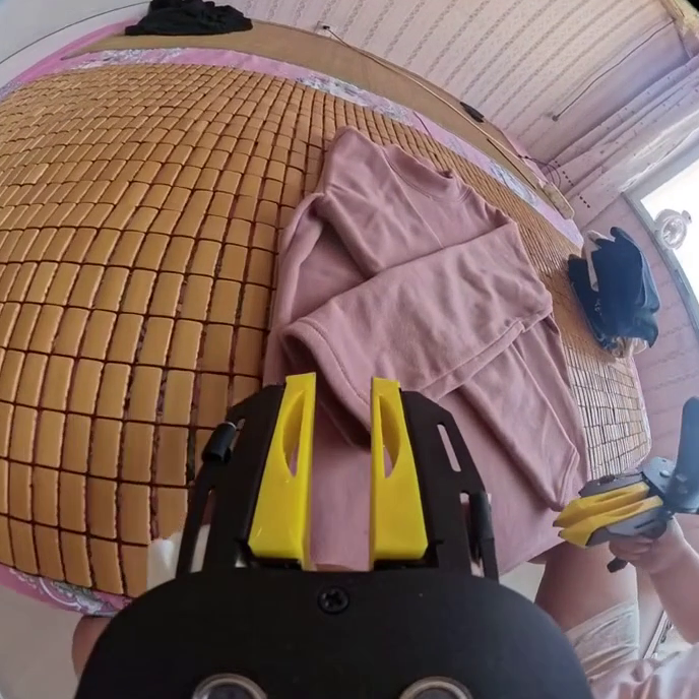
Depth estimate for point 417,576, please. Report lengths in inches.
1.8 inches
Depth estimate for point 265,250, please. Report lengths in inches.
11.1 inches
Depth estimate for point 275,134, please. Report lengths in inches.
15.0 inches
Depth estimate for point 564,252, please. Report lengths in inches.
34.4 inches
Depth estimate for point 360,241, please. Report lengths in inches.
12.5 inches
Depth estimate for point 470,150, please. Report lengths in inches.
32.8 inches
